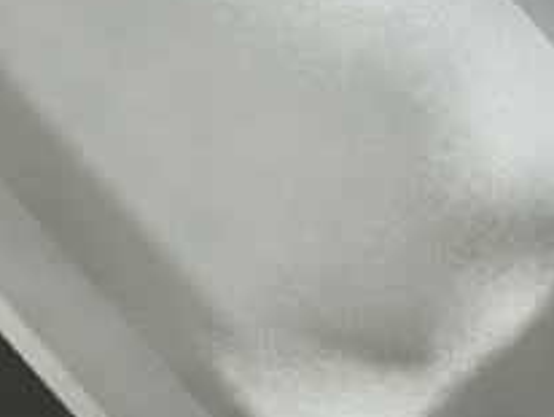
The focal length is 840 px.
pixel <9, 213> depth value = 19.6 cm
the bin at <256, 98> depth value = 20.6 cm
distance the bin at <256, 98> to pixel <4, 197> = 6.0 cm
camera-to-pixel <407, 251> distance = 20.2 cm
sensor-to-pixel <458, 367> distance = 19.9 cm
viewer distance to pixel <135, 22> = 21.0 cm
